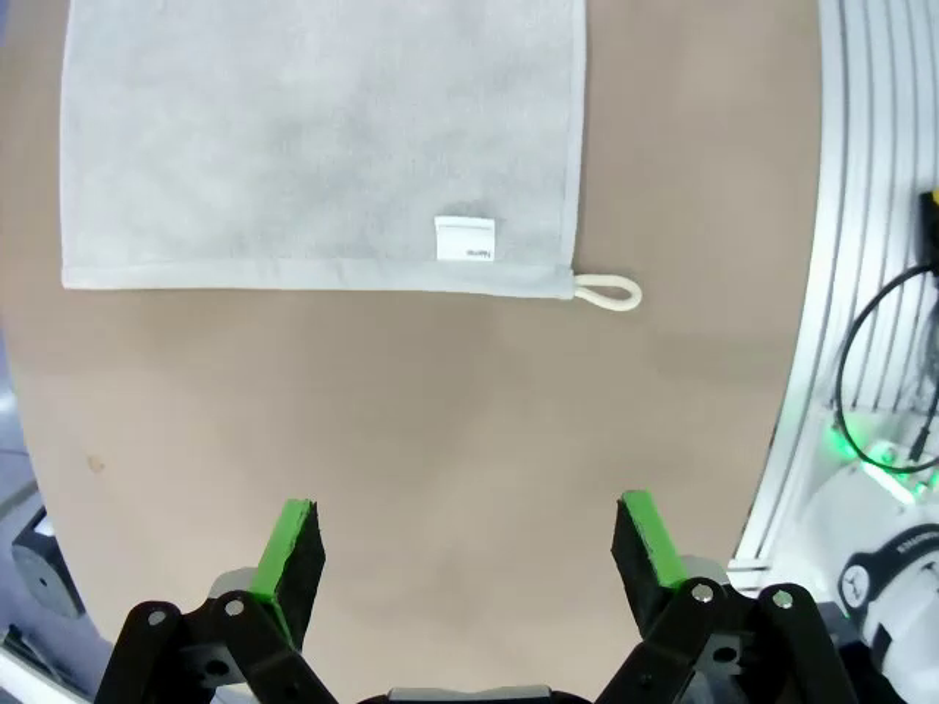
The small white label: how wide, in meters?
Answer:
0.031 metres
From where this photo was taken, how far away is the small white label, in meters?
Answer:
0.276 metres
